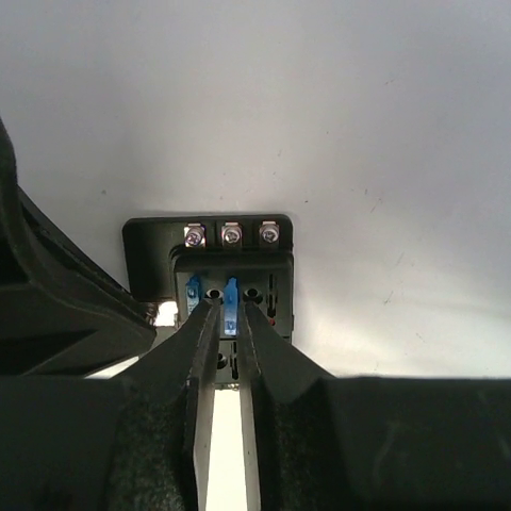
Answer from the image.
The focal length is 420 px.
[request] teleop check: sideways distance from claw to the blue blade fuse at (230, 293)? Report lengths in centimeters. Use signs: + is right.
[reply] 0.4
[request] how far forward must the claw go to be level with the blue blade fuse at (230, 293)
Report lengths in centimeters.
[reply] 1.4
